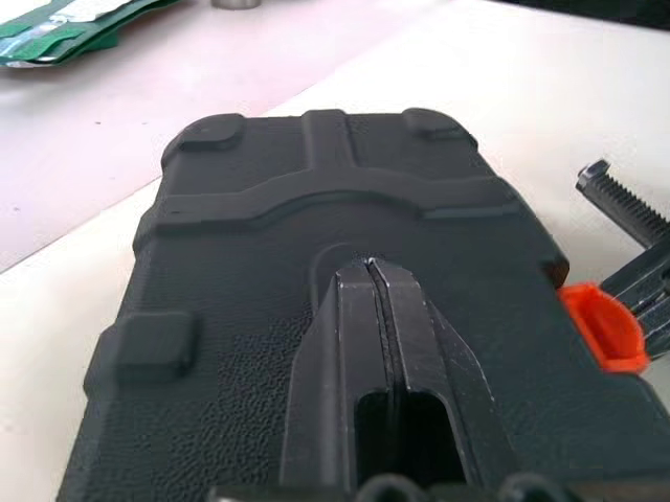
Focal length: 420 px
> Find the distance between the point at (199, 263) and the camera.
0.112 m
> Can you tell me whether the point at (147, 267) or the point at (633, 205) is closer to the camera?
the point at (147, 267)
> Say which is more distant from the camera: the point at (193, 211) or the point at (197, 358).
the point at (193, 211)
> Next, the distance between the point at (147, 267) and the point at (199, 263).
0.014 m
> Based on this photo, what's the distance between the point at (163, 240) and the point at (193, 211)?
0.012 m
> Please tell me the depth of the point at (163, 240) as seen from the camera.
0.118 m
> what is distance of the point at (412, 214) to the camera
0.128 m
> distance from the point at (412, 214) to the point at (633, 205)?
0.096 m
